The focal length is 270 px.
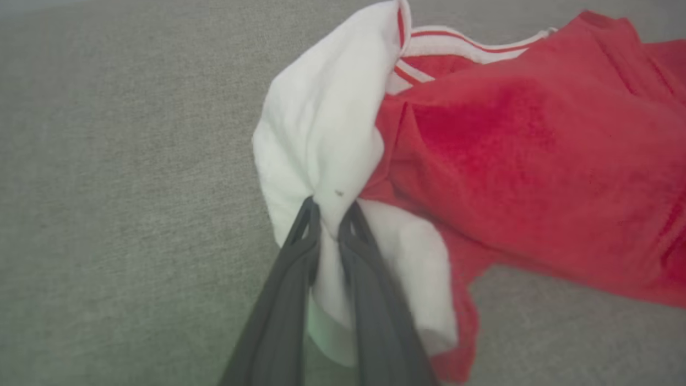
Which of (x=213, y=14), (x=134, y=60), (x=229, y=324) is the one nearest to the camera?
(x=229, y=324)

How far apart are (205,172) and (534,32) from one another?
0.791ft

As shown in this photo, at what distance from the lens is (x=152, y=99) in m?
0.145

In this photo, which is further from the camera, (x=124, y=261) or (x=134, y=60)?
(x=134, y=60)

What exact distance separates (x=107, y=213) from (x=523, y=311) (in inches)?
7.45

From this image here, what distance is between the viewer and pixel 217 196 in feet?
0.406

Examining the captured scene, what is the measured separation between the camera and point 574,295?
11.9 centimetres

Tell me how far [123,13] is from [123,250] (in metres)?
0.184

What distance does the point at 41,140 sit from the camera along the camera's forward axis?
0.132 metres

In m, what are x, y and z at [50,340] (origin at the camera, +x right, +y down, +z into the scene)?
(-0.115, 0.058, 0.098)

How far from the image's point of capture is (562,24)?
19.6 centimetres

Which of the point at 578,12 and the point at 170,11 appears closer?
the point at 170,11

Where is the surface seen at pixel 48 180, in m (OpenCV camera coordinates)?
(-0.145, -0.006, 0.123)

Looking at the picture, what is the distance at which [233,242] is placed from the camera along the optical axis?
0.383ft

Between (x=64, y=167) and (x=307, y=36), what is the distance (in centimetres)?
15.4

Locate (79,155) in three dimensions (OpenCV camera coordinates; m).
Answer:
(-0.134, -0.019, 0.129)

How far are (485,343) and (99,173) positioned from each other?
0.627ft

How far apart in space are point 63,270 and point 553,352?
0.210 metres

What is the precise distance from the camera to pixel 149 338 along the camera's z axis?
0.101 m

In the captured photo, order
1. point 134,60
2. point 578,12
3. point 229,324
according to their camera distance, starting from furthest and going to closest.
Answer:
point 578,12 > point 134,60 > point 229,324

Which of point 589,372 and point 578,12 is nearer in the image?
point 589,372

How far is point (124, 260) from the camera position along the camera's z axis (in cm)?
11.1

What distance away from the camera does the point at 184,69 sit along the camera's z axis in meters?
0.156
